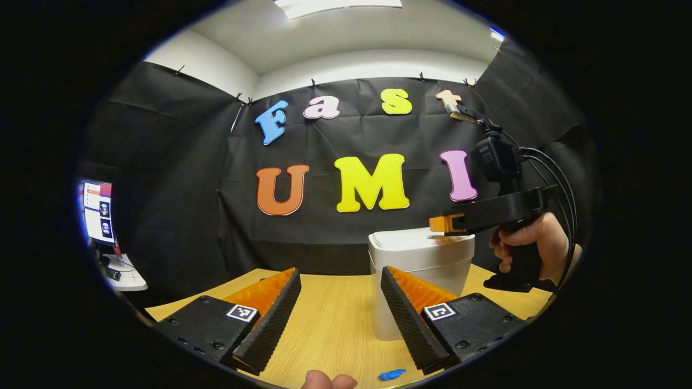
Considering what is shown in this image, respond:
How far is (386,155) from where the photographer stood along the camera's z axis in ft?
2.597

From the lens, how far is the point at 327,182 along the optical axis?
802 millimetres

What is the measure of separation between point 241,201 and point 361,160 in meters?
0.659

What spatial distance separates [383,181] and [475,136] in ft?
2.120

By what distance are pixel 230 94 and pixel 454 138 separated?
4.693ft

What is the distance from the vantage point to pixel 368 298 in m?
0.459

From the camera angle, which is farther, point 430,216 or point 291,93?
point 291,93

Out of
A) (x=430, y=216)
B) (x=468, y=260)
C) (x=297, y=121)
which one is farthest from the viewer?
(x=297, y=121)

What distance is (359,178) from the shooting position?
0.788m

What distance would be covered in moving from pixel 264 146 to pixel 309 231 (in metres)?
0.594

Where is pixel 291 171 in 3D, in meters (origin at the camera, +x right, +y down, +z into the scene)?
(-0.261, -0.152, 0.830)

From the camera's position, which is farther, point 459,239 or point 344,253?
point 344,253

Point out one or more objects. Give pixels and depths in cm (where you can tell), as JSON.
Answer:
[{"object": "white garbage bin", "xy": [427, 270], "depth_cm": 21.3}, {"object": "small blue scrap", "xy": [391, 374]}, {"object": "monitor", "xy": [97, 210]}]

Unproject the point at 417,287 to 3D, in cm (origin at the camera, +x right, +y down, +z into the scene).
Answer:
(5.5, 7.5, 10.4)

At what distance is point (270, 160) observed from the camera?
0.853 metres

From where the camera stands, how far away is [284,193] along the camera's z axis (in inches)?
32.09

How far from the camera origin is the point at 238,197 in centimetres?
79.1

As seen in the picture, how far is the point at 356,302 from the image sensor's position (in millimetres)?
441
